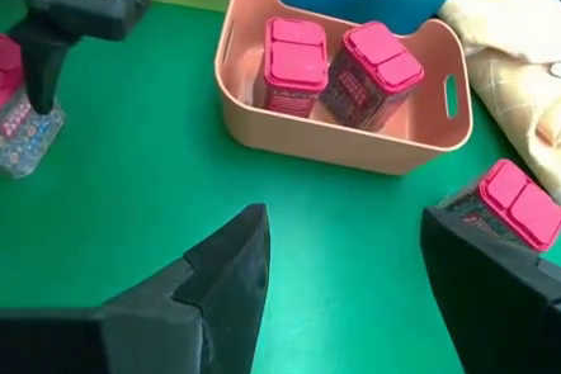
What's the horizontal offset of the salmon plastic tray at (424, 131) from the tool tip in this view?
9.6 cm to the right
What's the horizontal offset of the red-lidded box at (503, 206) from the tool tip in this view?
12.7 cm to the right
What's the horizontal offset of the yellow cloth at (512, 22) from the tool tip in this view?
20.5 cm to the right
how far away is the salmon plastic tray at (424, 131) from the camera in this shot
38.7 cm
What is the distance between the camera and the red-lidded box at (503, 206)?
29.4 cm
My camera shows the yellow cloth; should I move up or down in this frame to point straight at it?
up
